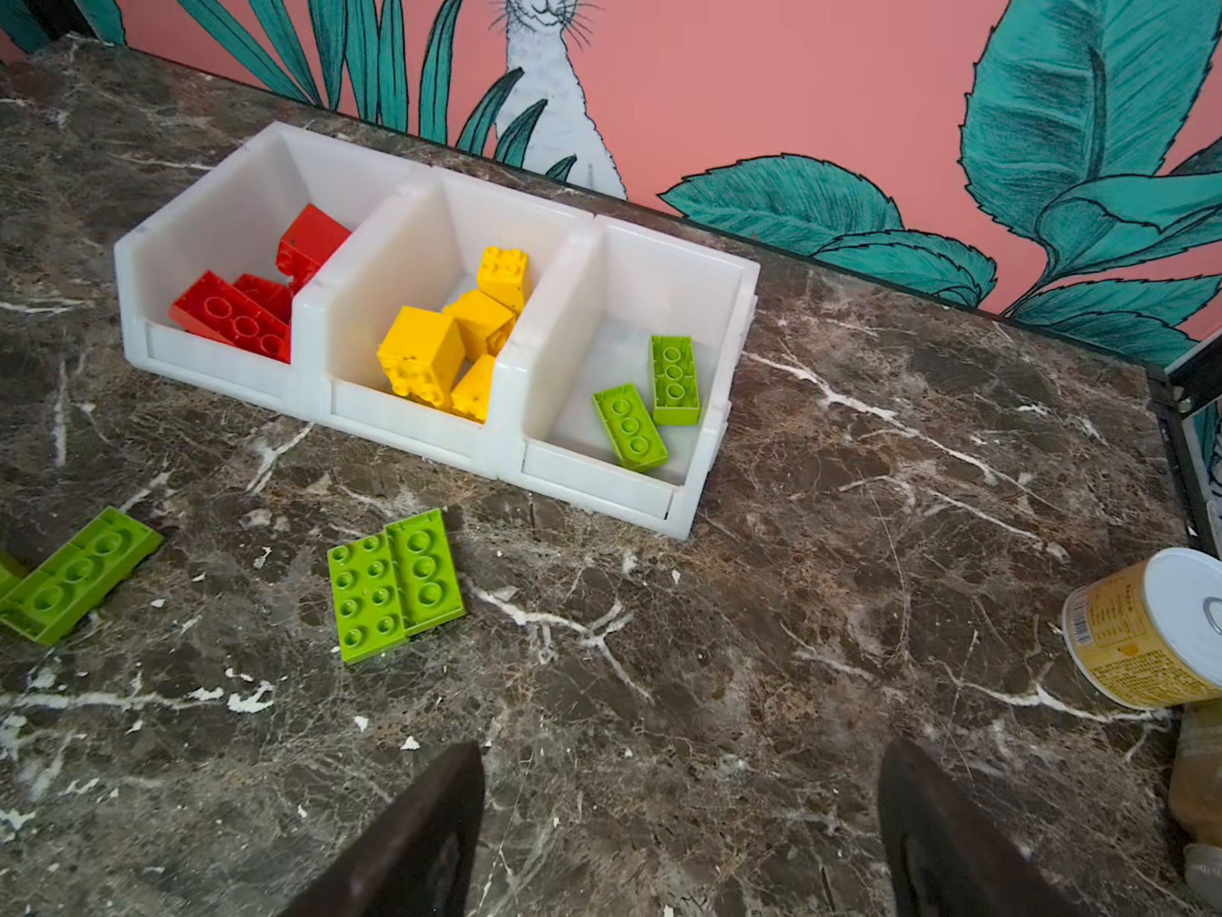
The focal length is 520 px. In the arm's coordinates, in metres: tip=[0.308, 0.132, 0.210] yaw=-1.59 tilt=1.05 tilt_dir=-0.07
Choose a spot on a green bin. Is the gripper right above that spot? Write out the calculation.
Green bin: pixel (609, 480)
Going straight down, the gripper lands at: (631, 813)
Gap right in the picture ≈ -0.022 m
Gap up in the picture ≈ 0.155 m
Picture right, in the arm's axes = (cos(yaw), sin(yaw)) = (cos(-1.59), sin(-1.59)) = (-0.019, -1.000)
Picture up, in the arm's axes = (-sin(yaw), cos(yaw)) = (1.000, -0.019)
Move = gap right × picture right + gap up × picture up = -0.022 × (-0.019, -1.000) + 0.155 × (1.000, -0.019) = (0.155, 0.019) m
Target = tip + move = (0.308, 0.132) + (0.155, 0.019) = (0.463, 0.151) m
Distance to move = √(0.155² + 0.019²) = 0.156 m
Lined up (within 0.02 m)? 0.156 ≥ 0.02, so no
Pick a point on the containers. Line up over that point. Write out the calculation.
Containers: pixel (315, 318)
Going straight down, the gripper lands at: (631, 813)
Gap right in the picture ≈ -0.193 m
Gap up in the picture ≈ 0.222 m
Picture right, in the arm's axes = (cos(yaw), sin(yaw)) = (cos(-1.59), sin(-1.59)) = (-0.019, -1.000)
Picture up, in the arm's axes = (-sin(yaw), cos(yaw)) = (1.000, -0.019)
Move = gap right × picture right + gap up × picture up = -0.193 × (-0.019, -1.000) + 0.222 × (1.000, -0.019) = (0.226, 0.189) m
Target = tip + move = (0.308, 0.132) + (0.226, 0.189) = (0.534, 0.321) m
Distance to move = √(0.226² + 0.189²) = 0.295 m
Lined up before the move (within 0.02 m)? 0.295 ≥ 0.02, so no
